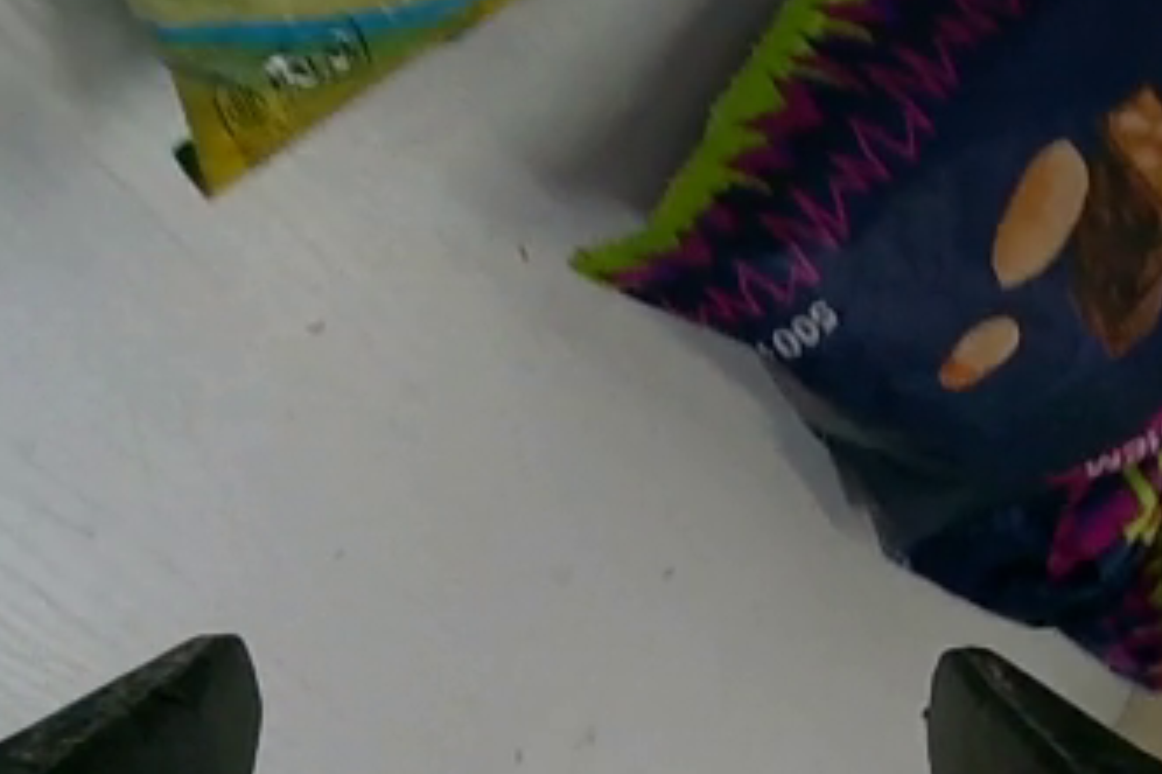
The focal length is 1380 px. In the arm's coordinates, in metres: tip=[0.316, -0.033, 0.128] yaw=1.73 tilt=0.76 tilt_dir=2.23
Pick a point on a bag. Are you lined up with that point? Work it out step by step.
Bag: at (1069, 190)
Spot straight below the gripper: (162, 343)
Gap right in the picture ≈ 0.150 m
Gap up in the picture ≈ 0.010 m
Picture right, in the arm's axes = (cos(yaw), sin(yaw)) = (cos(1.73), sin(1.73)) = (-0.159, 0.987)
Picture up, in the arm's axes = (-sin(yaw), cos(yaw)) = (-0.987, -0.159)
Move = gap right × picture right + gap up × picture up = 0.150 × (-0.159, 0.987) + 0.010 × (-0.987, -0.159) = (-0.034, 0.146) m
Target = tip + move = (0.316, -0.033) + (-0.034, 0.146) = (0.282, 0.113) m
Length of the move = √((-0.034)² + 0.146²) = 0.150 m
Lined up (within 0.02 m)? 0.150 ≥ 0.02, so no
